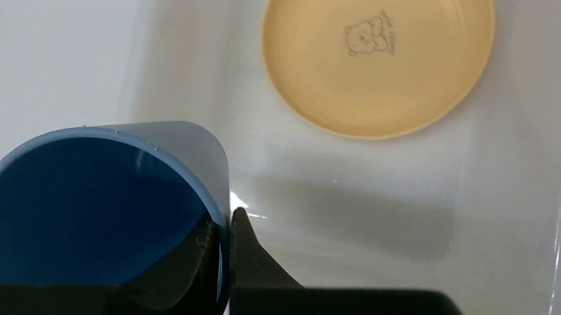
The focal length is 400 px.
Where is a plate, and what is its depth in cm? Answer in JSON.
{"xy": [380, 18], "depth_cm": 37.8}
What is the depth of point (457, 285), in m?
0.348
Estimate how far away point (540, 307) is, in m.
0.331
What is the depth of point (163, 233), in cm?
21.7
